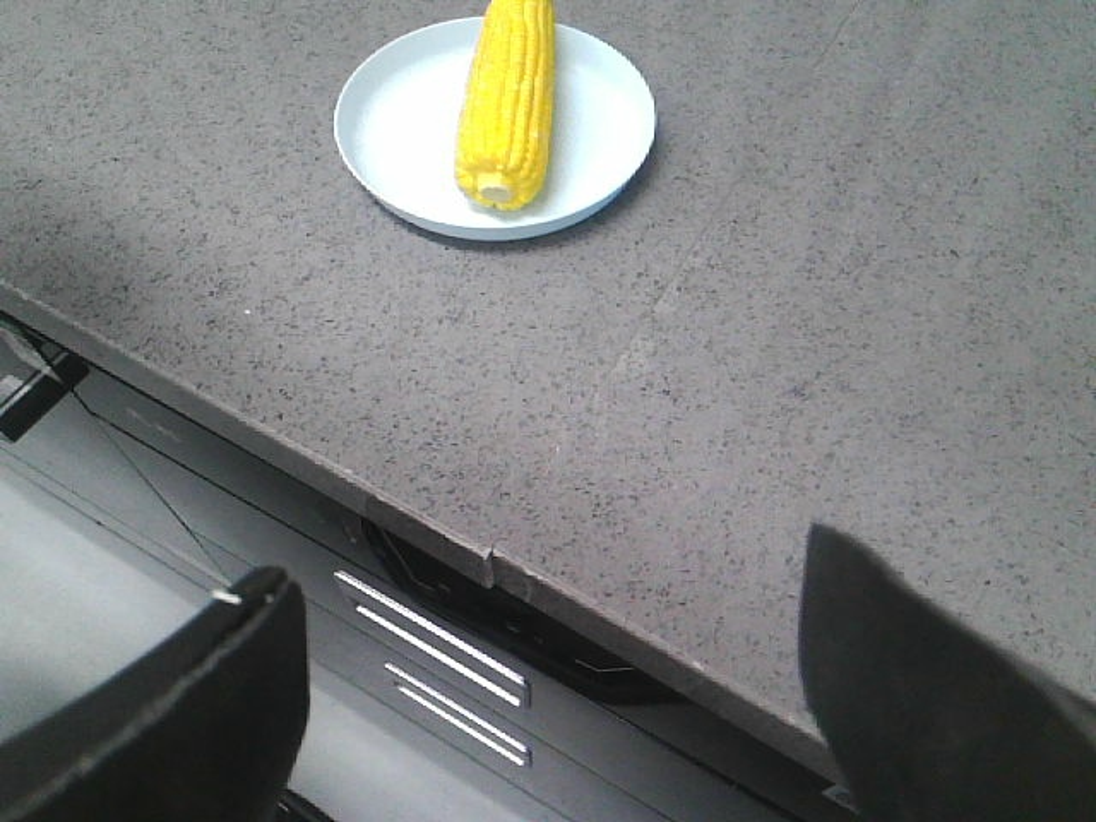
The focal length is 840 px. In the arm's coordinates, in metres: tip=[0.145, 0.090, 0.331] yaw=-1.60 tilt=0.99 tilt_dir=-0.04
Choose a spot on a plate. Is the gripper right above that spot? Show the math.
Plate: pixel (401, 131)
Going straight down, the gripper lands: below the picture
Gap right in the picture ≈ -0.085 m
Gap up in the picture ≈ 0.378 m
Picture right, in the arm's axes = (cos(yaw), sin(yaw)) = (cos(-1.60), sin(-1.60)) = (-0.029, -1.000)
Picture up, in the arm's axes = (-sin(yaw), cos(yaw)) = (1.000, -0.029)
Move = gap right · picture right + gap up · picture up = -0.085 · (-0.029, -1.000) + 0.378 · (1.000, -0.029) = (0.380, 0.074) m
Target = tip + move = (0.145, 0.090) + (0.380, 0.074) = (0.525, 0.164) m
Distance to move = √(0.380² + 0.074²) = 0.387 m
Lined up (within 0.02 m)? 0.387 ≥ 0.02, so no
